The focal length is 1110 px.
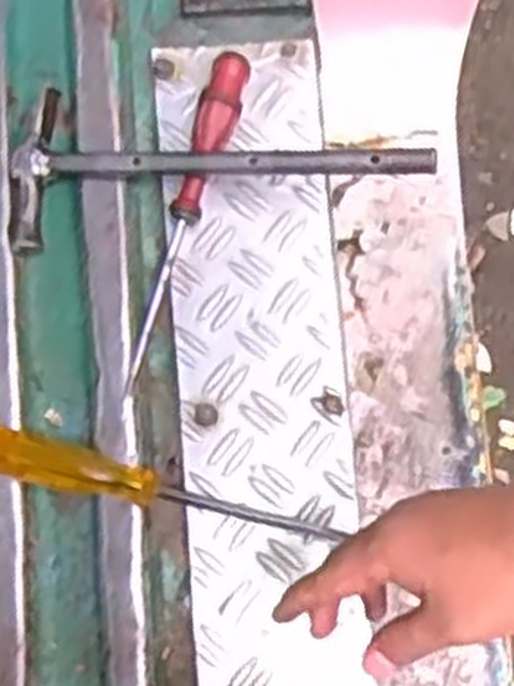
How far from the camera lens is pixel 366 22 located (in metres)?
0.830

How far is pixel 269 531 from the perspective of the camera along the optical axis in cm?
64.3

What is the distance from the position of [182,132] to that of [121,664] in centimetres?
31.8

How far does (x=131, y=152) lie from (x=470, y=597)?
0.346 m

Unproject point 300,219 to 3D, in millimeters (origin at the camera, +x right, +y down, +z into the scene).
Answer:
(27, -75, 682)

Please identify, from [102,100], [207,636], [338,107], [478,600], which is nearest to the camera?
[478,600]

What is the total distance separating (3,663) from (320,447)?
220mm

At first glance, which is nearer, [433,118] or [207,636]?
[207,636]

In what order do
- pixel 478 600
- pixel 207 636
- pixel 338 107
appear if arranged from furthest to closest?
1. pixel 338 107
2. pixel 207 636
3. pixel 478 600

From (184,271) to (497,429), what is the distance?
0.582 metres

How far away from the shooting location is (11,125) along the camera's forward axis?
2.283 ft

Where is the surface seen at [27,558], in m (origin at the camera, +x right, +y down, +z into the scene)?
(-0.133, 0.125, 0.644)

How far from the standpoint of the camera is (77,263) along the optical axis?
0.680 metres

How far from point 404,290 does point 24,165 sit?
1.092ft

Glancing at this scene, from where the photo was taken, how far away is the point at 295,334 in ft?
2.197

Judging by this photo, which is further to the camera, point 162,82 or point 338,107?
point 338,107

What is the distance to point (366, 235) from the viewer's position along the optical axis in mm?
883

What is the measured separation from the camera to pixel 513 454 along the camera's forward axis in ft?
3.770

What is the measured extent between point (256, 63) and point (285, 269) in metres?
0.134

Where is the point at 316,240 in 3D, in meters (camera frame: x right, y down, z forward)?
(0.037, -0.063, 0.681)

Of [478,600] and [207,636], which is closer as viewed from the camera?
[478,600]

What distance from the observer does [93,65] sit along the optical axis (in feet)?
2.312

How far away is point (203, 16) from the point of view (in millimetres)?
701
